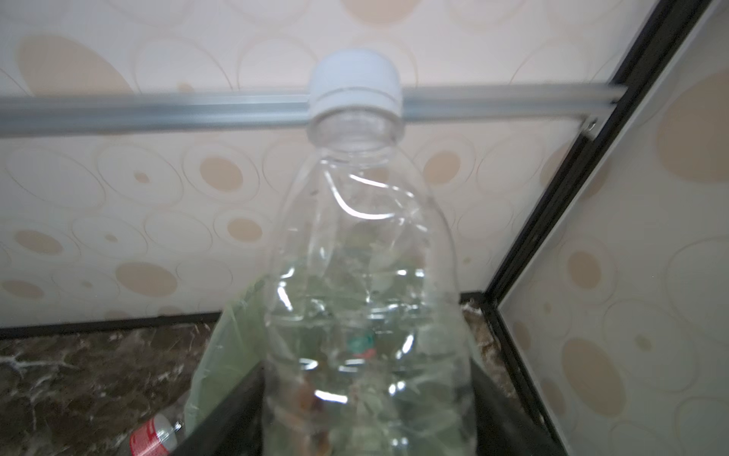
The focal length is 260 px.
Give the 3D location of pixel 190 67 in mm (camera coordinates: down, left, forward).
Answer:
(-164, 192, 281)

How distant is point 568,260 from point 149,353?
0.799 m

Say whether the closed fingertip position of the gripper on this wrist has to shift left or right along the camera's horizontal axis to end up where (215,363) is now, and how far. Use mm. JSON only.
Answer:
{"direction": "left", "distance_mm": 137}

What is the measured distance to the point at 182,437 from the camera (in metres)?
0.063

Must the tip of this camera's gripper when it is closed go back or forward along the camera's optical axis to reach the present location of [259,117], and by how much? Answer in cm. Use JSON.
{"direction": "forward", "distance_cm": 20.1}

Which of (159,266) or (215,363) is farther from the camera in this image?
(159,266)

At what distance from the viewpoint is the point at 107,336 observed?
0.522m

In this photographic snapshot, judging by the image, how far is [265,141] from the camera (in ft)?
1.149

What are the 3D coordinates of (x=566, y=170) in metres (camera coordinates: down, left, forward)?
(-0.082, -0.321, 0.403)

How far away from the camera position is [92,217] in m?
0.409

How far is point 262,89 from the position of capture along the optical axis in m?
0.299

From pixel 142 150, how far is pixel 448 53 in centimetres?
40.9

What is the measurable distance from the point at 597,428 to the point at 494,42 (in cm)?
54.6

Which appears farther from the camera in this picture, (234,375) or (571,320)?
(571,320)

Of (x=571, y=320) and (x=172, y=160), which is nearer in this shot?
(x=172, y=160)

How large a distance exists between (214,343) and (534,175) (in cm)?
49.7

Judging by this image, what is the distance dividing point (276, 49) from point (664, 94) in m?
0.456

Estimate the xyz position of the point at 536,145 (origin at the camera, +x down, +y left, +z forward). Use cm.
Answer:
(-11.4, -26.3, 38.8)

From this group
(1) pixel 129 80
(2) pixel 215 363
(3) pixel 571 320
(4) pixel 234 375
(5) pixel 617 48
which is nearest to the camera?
(2) pixel 215 363

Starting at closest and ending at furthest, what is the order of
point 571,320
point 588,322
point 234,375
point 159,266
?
point 234,375
point 588,322
point 571,320
point 159,266

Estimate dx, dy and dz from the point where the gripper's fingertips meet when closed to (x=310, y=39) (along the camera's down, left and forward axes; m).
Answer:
(-0.239, 0.057, 0.181)

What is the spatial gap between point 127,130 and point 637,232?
66.1cm

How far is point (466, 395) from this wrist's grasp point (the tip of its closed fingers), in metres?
0.036

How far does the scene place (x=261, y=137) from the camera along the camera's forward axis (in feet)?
1.133

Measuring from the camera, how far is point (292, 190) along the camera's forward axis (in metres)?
0.409

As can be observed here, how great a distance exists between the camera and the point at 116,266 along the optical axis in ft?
1.589

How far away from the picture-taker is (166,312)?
582 millimetres
